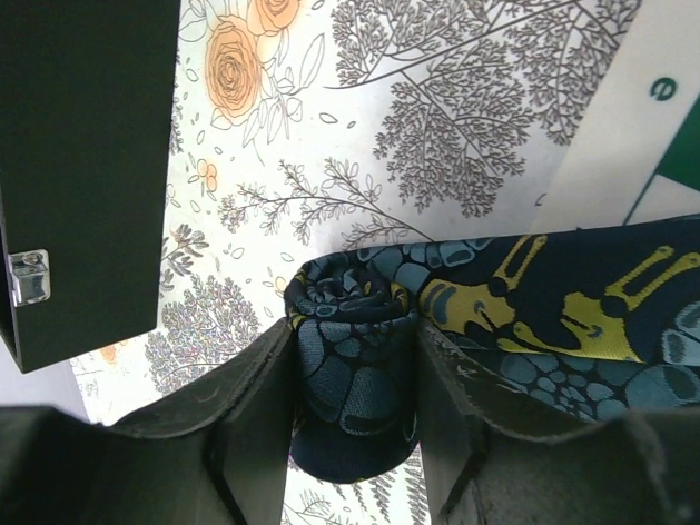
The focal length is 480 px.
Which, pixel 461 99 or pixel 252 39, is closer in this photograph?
pixel 461 99

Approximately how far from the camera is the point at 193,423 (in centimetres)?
6.9

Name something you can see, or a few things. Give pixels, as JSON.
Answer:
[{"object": "navy tie", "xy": [356, 328]}]

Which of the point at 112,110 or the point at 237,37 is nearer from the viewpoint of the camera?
the point at 237,37

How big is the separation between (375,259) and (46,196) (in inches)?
6.30

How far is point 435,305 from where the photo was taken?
14.2 cm

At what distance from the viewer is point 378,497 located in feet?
0.658

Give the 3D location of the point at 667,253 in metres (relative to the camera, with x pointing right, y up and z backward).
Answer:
(0.069, 0.002, -0.102)

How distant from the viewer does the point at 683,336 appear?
10.1 cm

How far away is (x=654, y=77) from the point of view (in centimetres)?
10.2

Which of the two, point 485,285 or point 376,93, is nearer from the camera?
point 485,285

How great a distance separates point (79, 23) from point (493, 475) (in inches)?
8.59

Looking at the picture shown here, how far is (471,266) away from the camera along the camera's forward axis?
135 mm

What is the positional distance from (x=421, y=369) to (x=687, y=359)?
60 millimetres

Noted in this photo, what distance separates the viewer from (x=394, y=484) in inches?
7.56

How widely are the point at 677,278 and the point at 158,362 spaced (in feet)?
1.004

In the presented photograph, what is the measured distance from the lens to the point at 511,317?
12.7cm

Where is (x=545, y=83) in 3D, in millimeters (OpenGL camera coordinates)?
(49, 45, -119)
